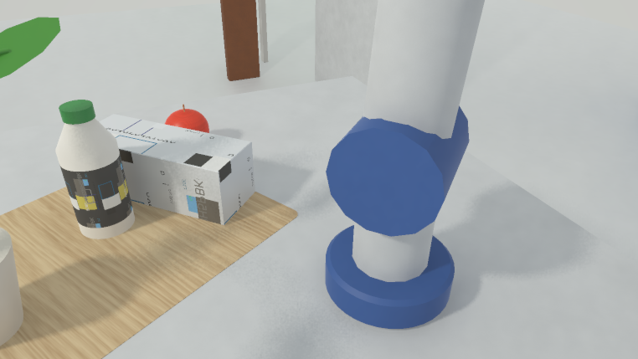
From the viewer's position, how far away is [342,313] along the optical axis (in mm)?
437

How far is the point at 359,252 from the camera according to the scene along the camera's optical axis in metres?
0.427

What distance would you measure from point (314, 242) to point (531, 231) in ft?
0.806

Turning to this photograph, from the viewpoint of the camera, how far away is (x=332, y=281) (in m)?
0.433

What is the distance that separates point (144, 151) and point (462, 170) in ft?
1.336

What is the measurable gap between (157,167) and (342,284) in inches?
9.94

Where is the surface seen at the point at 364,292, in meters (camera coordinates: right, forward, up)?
(0.039, 0.411, -0.096)

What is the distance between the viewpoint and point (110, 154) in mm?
486

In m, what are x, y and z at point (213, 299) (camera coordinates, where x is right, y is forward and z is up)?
(-0.098, 0.450, -0.111)

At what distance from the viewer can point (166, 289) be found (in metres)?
0.459

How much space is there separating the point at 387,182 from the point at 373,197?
19mm

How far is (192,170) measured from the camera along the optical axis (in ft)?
1.700

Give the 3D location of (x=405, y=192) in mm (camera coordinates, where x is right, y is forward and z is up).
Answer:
(63, 351, -9)

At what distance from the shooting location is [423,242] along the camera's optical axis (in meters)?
0.407

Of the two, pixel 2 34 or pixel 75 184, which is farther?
pixel 75 184

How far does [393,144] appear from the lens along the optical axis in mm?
336

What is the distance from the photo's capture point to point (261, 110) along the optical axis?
0.816m

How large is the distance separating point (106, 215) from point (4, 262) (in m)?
0.135

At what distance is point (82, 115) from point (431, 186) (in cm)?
33.5
